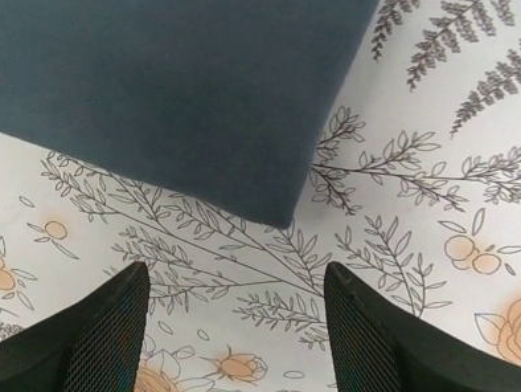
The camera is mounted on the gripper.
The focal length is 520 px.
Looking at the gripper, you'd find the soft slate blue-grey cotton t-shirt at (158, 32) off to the left in this shot.
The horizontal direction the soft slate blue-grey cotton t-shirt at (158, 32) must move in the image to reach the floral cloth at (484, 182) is right.
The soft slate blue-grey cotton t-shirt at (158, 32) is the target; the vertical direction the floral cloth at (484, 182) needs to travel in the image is up.
